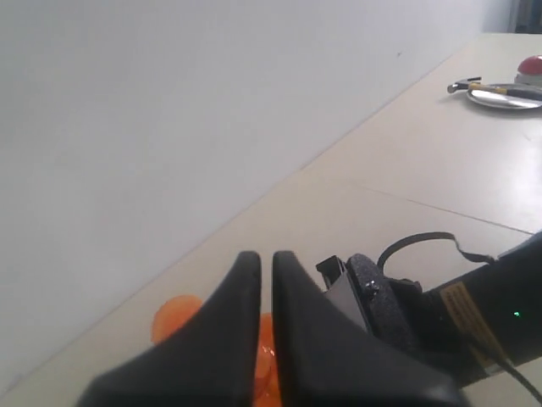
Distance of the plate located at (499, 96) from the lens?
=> Approx. 36.8 inches
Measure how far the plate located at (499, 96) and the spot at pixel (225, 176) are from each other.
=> Approx. 26.2 inches
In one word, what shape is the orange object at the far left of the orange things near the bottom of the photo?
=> Round
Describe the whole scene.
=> A pale tabletop runs diagonally beside a plain, light wall. Orange objects sit near the bottom, partly hidden by dark gripper parts, and black robotic hardware with a cable comes in from the right. In the upper right corner, a plate holds a red item and a long object with a dark end.
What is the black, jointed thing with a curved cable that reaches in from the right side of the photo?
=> It is part of a robot arm or gripper.
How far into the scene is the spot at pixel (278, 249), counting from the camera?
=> Approx. 25.2 inches
